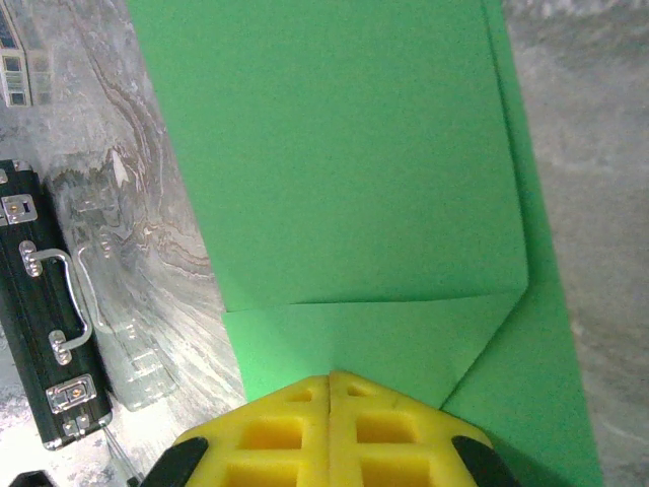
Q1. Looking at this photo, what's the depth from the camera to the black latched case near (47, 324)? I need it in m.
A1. 0.399 metres

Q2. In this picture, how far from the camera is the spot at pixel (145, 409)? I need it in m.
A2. 0.308 metres

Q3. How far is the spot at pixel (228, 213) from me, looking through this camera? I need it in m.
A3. 0.115 metres

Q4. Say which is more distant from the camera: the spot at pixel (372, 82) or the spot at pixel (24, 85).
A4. The spot at pixel (24, 85)

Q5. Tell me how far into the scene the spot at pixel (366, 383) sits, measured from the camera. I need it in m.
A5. 0.084 metres

